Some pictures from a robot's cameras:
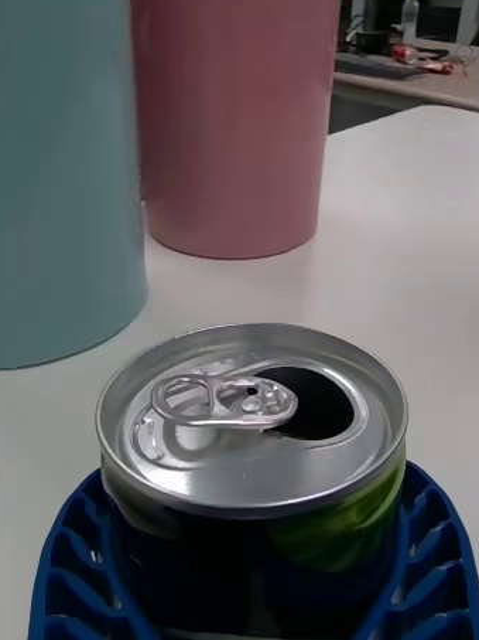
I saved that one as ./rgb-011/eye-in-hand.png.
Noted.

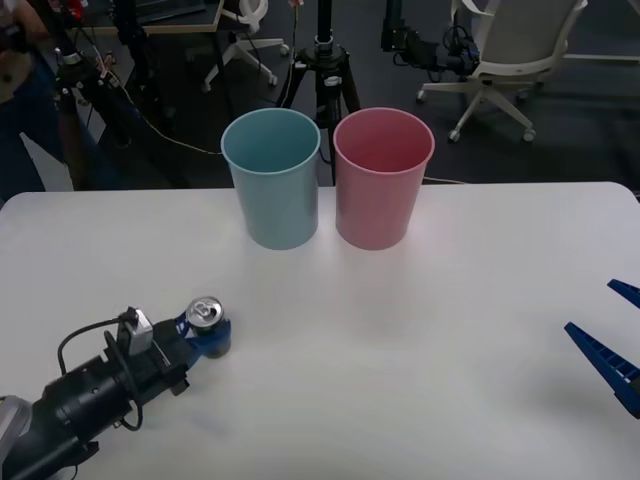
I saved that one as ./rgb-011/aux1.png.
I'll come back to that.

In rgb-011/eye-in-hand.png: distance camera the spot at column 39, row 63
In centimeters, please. 23.6 cm
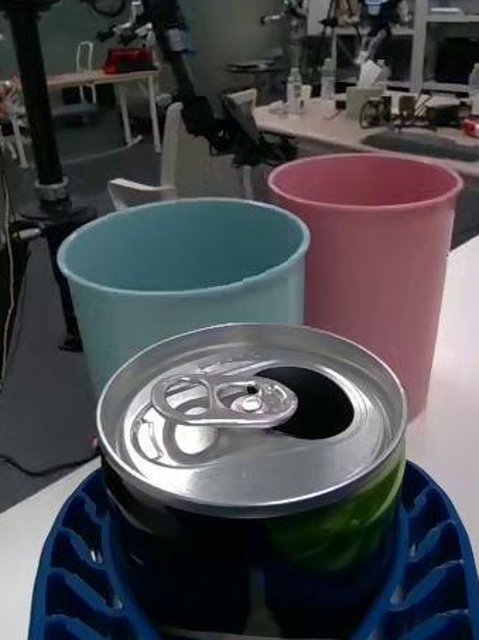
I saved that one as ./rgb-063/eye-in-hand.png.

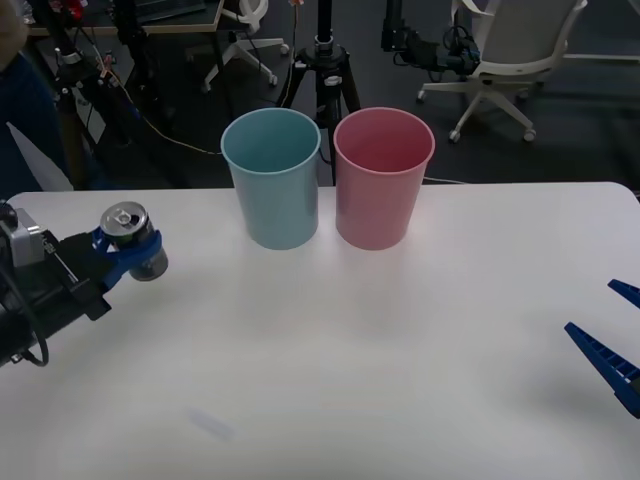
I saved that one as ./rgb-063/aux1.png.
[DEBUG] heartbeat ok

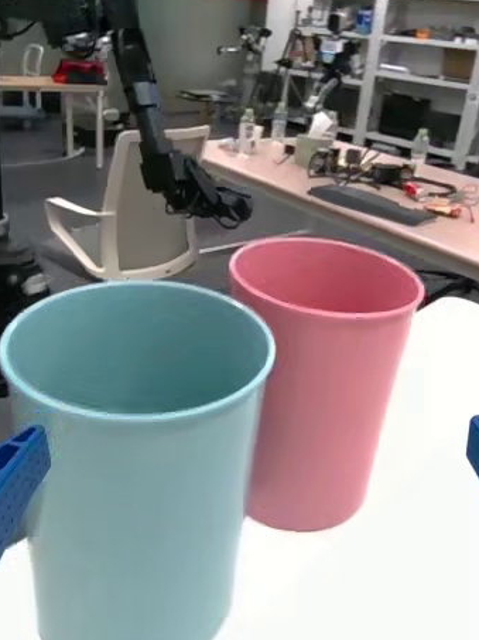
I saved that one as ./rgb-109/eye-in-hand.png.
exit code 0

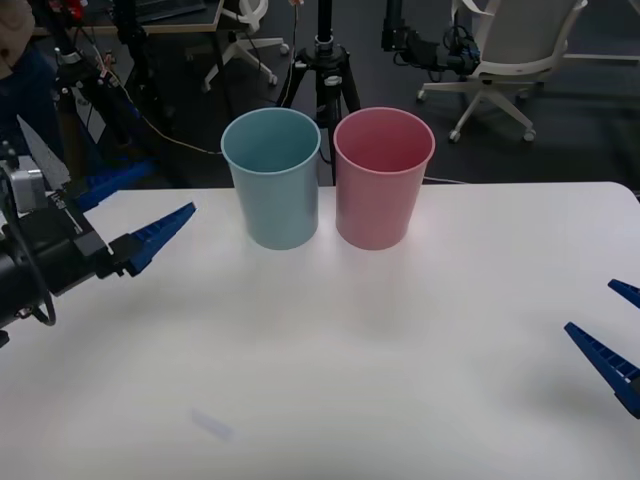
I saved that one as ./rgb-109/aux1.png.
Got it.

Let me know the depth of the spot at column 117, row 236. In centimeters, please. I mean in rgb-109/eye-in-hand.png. 193.3 cm
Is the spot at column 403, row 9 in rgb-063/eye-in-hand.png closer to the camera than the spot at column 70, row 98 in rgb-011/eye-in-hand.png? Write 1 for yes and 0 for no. 0
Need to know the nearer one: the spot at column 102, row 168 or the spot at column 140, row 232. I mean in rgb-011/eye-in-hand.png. the spot at column 102, row 168
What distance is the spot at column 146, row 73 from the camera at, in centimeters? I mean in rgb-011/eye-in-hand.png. 36.4 cm
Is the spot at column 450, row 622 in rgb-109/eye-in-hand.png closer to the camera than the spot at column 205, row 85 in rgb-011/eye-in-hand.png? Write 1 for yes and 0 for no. 0
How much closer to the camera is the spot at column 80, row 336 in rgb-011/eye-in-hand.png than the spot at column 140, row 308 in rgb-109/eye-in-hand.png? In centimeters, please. 9.8 cm
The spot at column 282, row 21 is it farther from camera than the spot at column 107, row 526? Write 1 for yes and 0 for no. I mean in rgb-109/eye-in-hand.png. 1
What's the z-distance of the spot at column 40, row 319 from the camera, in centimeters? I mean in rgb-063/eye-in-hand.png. 257.0 cm
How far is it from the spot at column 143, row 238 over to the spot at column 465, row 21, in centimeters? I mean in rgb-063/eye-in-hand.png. 752.4 cm
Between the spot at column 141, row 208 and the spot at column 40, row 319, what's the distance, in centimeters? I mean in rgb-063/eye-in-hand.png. 229.7 cm
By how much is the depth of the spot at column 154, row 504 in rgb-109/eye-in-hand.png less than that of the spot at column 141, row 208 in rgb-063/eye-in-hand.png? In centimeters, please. 12.0 cm
